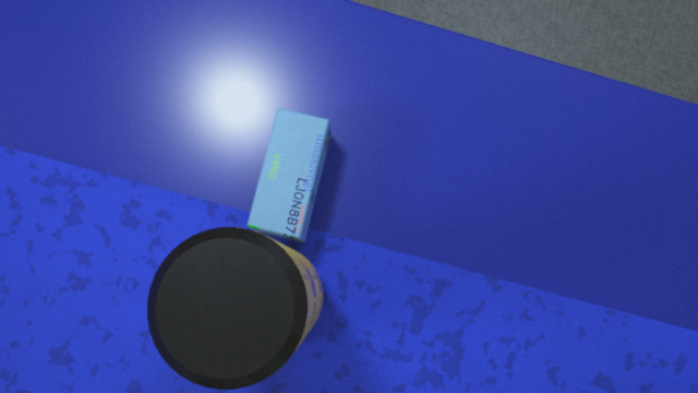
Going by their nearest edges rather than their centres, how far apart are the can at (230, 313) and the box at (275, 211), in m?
0.005

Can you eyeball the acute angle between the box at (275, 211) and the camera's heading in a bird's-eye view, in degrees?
13

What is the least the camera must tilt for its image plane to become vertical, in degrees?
83

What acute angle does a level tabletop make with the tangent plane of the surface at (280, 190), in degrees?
0

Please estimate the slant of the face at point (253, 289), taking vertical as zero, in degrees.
90

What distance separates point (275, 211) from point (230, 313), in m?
0.110

